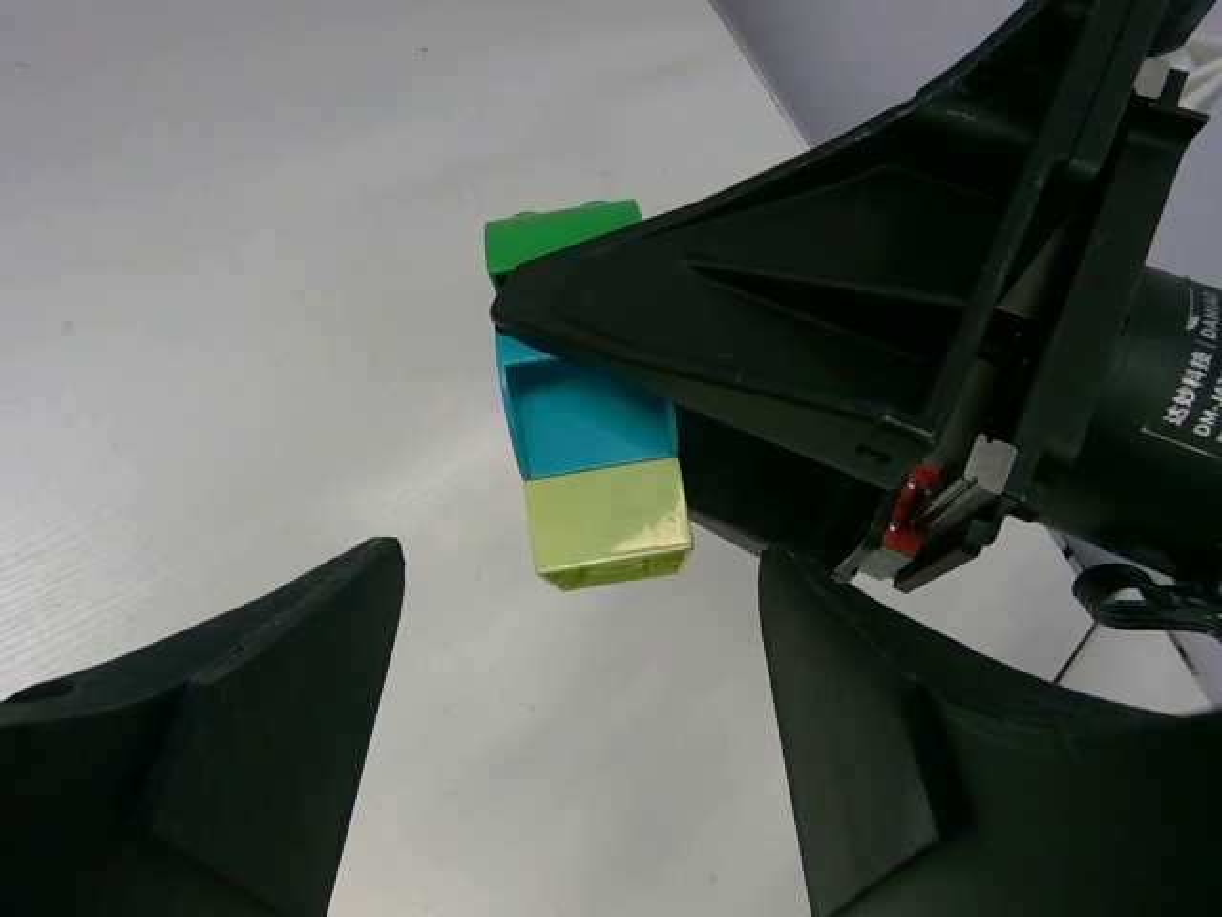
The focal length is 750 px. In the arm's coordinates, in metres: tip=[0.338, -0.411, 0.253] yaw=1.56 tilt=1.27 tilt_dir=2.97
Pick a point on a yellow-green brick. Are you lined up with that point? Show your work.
Yellow-green brick: pixel (608, 526)
Going straight down, the gripper lands at: (575, 555)
Offset right in the image ≈ 0.003 m
Offset up in the image ≈ 0.005 m
Image right, in the arm's axes = (cos(yaw), sin(yaw)) = (cos(1.56), sin(1.56)) = (0.011, 1.000)
Image up, in the arm's axes = (-sin(yaw), cos(yaw)) = (-1.000, 0.011)
Move = offset right · image right + offset up · image up = 0.003 · (0.011, 1.000) + 0.005 · (-1.000, 0.011) = (-0.005, 0.003) m
New position = tip + move = (0.338, -0.411) + (-0.005, 0.003) = (0.333, -0.408) m
Length of the move = √((-0.005)² + 0.003²) = 0.006 m
Lined up (within 0.02 m)? 0.006 < 0.02, so yes
